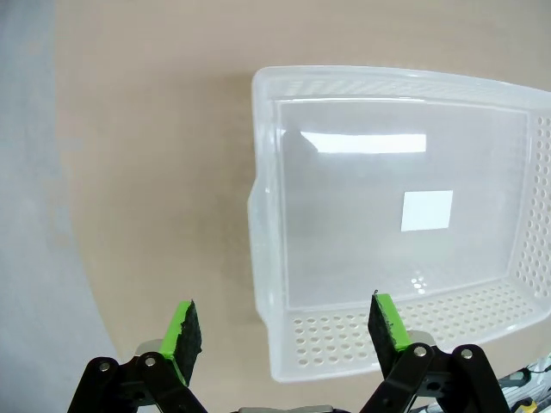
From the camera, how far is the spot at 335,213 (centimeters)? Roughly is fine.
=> 25
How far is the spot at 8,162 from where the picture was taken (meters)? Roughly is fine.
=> 0.23
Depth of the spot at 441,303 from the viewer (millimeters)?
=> 271
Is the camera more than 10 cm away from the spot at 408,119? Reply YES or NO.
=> YES.
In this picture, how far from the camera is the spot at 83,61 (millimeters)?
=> 205
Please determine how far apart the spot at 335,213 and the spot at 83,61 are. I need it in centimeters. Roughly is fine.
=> 25
